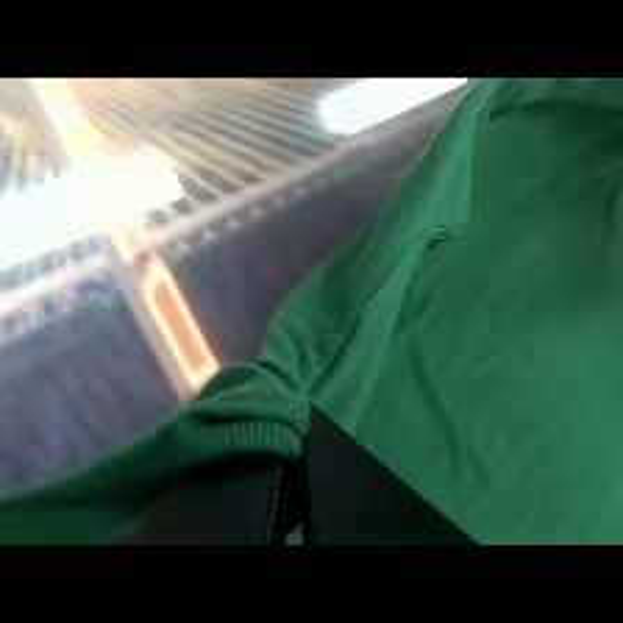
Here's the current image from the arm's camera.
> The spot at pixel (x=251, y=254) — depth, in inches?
14.7 inches.
